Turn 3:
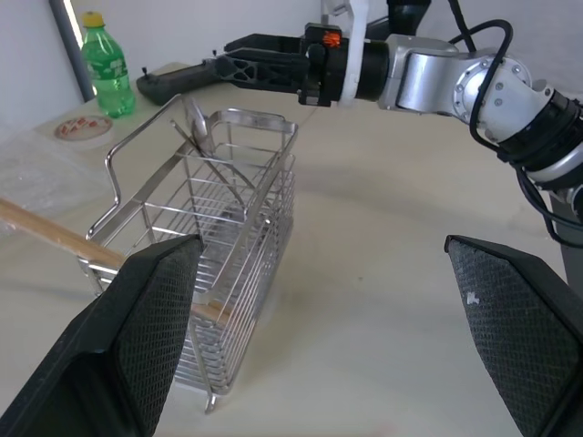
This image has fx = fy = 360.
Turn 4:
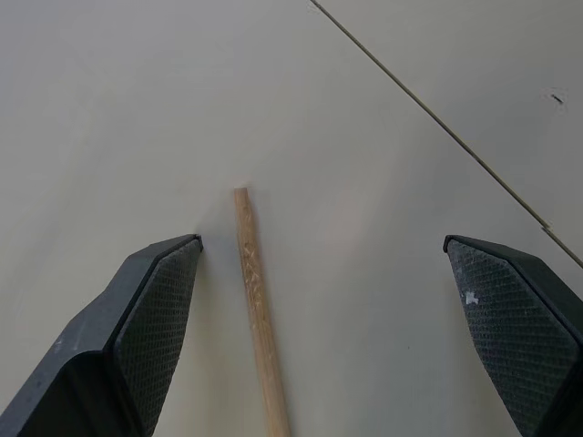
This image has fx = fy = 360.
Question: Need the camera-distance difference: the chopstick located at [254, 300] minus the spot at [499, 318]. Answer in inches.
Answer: 1 inch

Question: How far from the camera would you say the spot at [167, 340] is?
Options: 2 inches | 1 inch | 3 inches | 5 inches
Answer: 3 inches

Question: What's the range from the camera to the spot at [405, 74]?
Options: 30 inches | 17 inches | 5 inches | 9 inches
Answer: 5 inches

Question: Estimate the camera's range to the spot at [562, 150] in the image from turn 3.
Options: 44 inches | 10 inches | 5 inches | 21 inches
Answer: 10 inches

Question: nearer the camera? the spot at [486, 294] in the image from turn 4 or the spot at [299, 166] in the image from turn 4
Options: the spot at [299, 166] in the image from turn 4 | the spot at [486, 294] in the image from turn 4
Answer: the spot at [486, 294] in the image from turn 4

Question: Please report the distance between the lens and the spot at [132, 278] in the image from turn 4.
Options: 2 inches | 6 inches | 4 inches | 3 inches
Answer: 3 inches

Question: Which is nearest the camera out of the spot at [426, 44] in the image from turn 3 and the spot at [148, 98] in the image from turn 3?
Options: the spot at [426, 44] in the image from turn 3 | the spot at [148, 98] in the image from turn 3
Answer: the spot at [426, 44] in the image from turn 3

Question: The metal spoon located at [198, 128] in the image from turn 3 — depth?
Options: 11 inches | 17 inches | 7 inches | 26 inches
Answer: 11 inches

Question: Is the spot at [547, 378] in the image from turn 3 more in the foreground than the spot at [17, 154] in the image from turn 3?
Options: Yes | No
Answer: Yes

